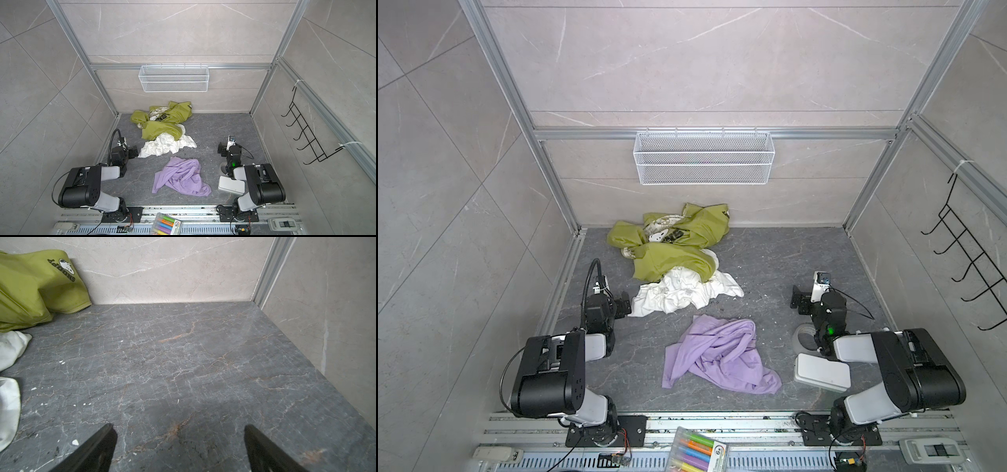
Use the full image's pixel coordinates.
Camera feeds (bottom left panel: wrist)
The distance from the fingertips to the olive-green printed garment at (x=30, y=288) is 39 centimetres.
